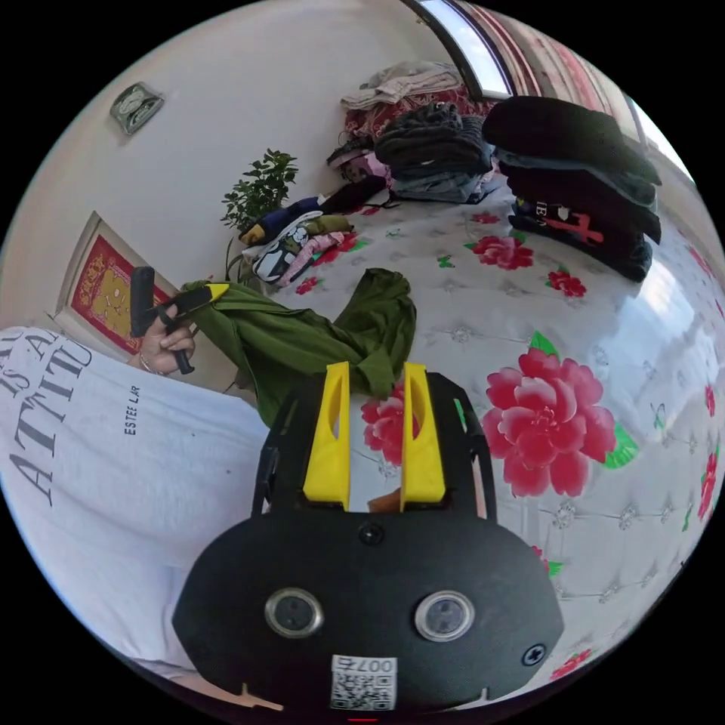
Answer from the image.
<question>distance from camera to the spot at [426, 208]? Use inches.</question>
<answer>28.0</answer>
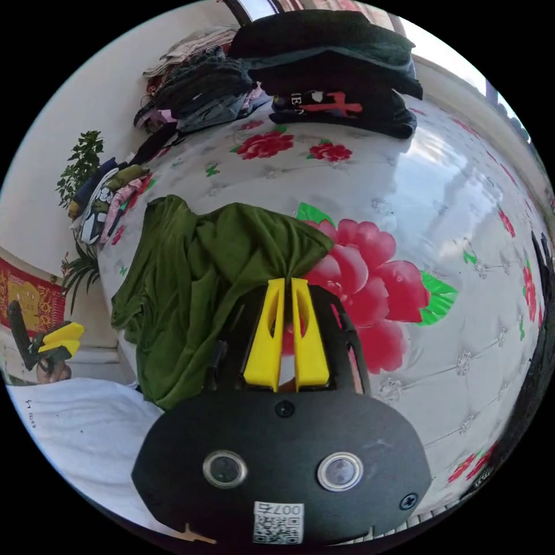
<question>distance from camera to the spot at [392, 364]? Use inches.</question>
<answer>6.3</answer>
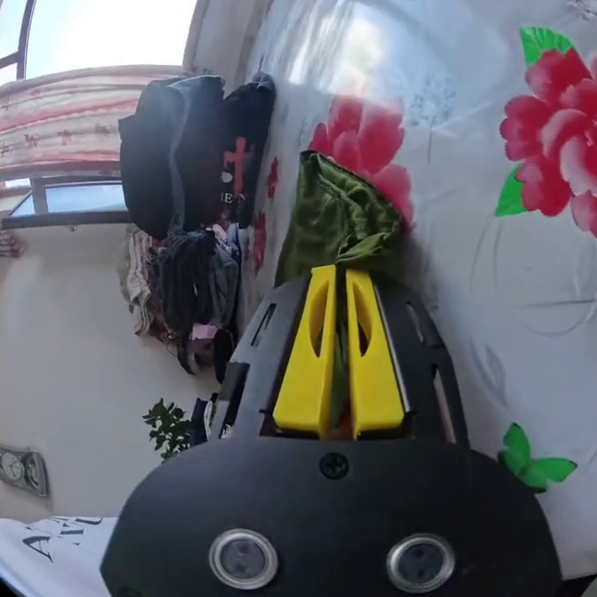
<question>distance from camera to the spot at [248, 251]? Use inches.</question>
<answer>33.4</answer>
